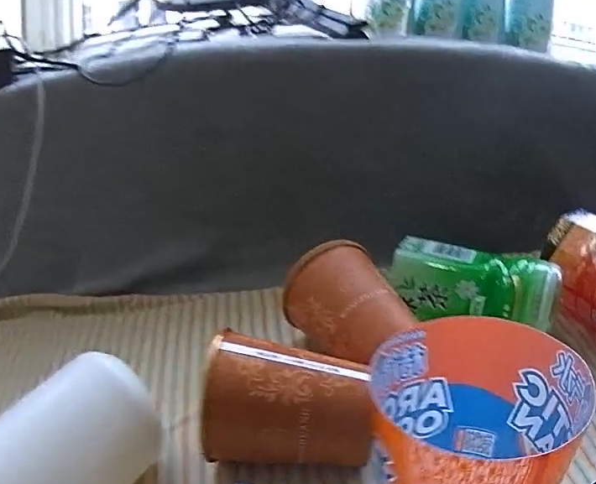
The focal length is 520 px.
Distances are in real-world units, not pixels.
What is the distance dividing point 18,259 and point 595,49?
1424mm

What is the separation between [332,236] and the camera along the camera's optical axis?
1.615 feet

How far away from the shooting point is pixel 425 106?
45.4 centimetres

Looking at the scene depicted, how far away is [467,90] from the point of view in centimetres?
45.1

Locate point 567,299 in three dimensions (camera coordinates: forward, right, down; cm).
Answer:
(35.5, 20.4, 3.9)

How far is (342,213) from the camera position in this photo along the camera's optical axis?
0.485 metres

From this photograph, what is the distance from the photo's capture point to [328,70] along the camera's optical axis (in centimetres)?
43.3

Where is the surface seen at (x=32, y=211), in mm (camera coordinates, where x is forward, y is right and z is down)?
(434, -247, -39)

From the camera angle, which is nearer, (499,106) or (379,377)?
(379,377)

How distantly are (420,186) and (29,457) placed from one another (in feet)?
1.312

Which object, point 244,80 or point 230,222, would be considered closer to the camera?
point 244,80

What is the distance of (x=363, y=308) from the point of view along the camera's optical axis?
302 millimetres

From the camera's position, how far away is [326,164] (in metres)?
0.464

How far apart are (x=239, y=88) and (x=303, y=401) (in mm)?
285

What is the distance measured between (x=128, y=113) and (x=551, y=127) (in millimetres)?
397

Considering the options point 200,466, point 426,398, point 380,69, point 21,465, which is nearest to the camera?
point 426,398

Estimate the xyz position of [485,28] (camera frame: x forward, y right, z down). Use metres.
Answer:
(0.609, 0.224, -0.291)

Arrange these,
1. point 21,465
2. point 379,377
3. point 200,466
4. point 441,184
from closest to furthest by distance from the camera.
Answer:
point 379,377 → point 21,465 → point 200,466 → point 441,184

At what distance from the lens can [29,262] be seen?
0.451 m

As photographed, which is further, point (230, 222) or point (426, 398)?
point (230, 222)

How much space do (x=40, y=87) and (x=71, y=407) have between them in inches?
11.78

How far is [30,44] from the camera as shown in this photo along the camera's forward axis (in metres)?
1.006

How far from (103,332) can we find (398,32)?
1.520 ft
